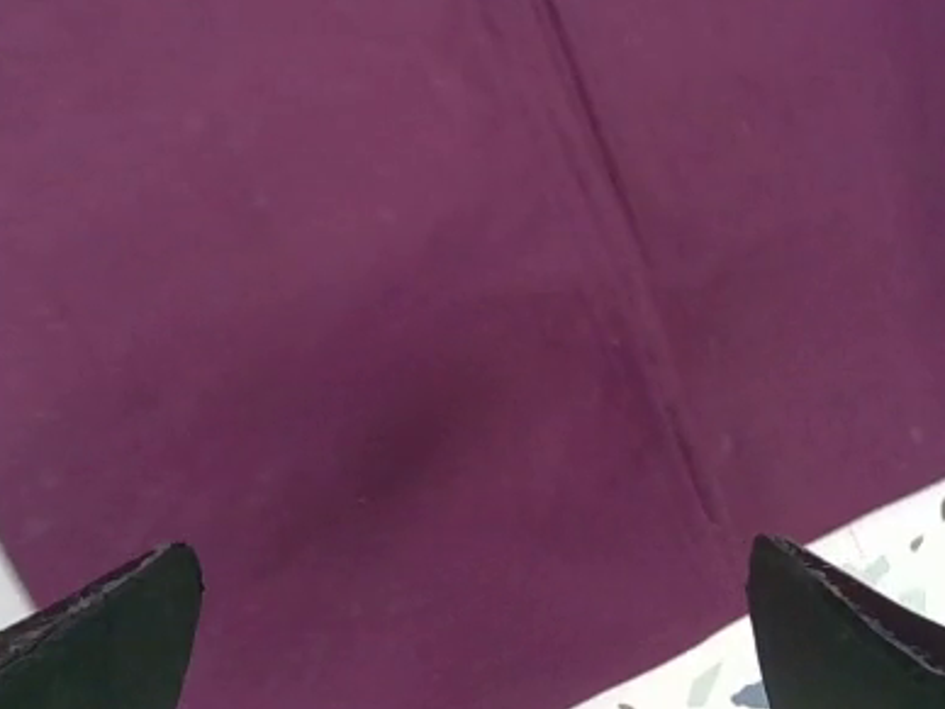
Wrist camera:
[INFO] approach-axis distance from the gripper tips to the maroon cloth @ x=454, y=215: 11.1 cm
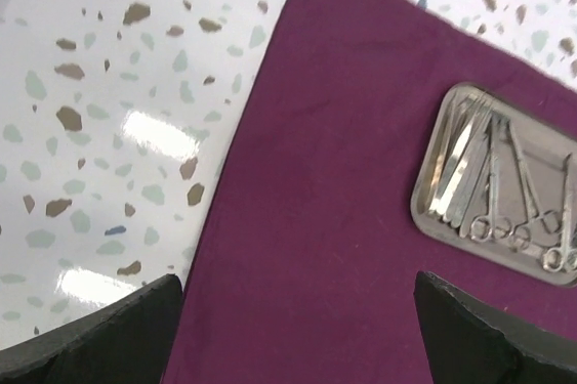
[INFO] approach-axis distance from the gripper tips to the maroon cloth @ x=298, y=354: 6.7 cm
